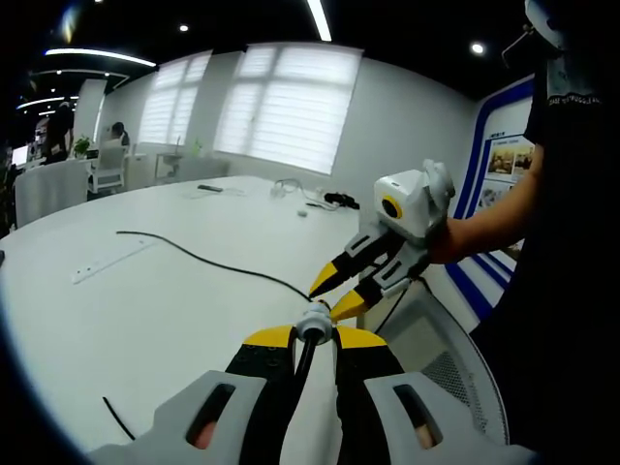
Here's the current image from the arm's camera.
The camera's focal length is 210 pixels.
how far away is the surface at x=404, y=105 from the gland @ x=312, y=325
[feet] Number only.
8.2
Which sits closer to the camera, the surface at x=286, y=143 or the gland @ x=312, y=325, in this frame?
gland @ x=312, y=325
Give me the depth of the surface at x=404, y=105. [feet] Number only.
6.0
Which is nearer to the camera, would you say: the surface at x=294, y=318 or the surface at x=402, y=325?
surface at x=402, y=325
